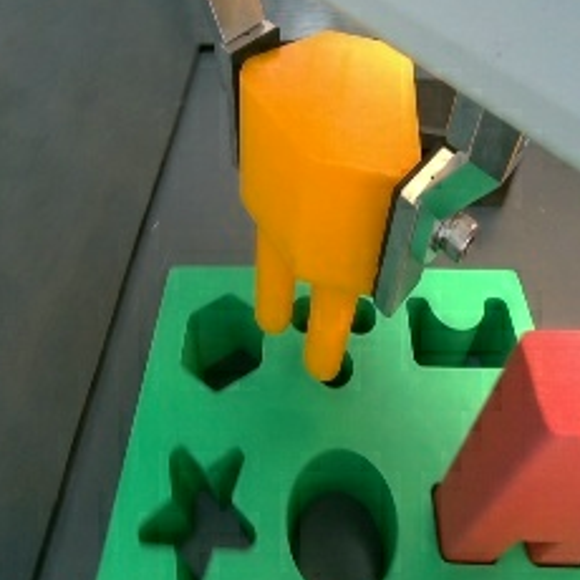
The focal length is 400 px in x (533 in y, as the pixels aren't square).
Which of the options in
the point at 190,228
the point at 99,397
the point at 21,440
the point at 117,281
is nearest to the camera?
the point at 21,440

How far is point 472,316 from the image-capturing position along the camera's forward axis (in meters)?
0.238

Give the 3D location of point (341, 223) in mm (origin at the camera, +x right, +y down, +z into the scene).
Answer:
(17, -16, 127)

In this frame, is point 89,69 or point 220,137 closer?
point 89,69

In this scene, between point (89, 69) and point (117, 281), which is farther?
point (89, 69)

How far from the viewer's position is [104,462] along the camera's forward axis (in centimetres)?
25.6

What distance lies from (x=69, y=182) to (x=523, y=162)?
0.410m

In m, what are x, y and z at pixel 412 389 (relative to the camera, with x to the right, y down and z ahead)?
(0.068, 0.041, 0.217)

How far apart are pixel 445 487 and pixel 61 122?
33.9 cm

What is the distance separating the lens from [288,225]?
0.440 ft

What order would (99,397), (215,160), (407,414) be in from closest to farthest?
(407,414)
(99,397)
(215,160)

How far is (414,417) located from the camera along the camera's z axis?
20.9 cm

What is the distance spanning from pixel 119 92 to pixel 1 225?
0.163 metres

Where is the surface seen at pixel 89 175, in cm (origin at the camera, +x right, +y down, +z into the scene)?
(-16.6, -7.1, 32.6)

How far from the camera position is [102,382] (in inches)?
11.21

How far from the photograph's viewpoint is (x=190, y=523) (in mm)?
227

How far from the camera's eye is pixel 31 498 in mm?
230

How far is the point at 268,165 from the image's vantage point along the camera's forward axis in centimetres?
13.2

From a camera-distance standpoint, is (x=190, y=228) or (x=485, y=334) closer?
(x=485, y=334)

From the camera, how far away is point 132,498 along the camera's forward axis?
0.641ft

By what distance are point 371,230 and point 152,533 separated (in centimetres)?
16.0

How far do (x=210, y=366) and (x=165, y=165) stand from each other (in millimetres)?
194

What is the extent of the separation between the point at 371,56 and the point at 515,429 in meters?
0.112
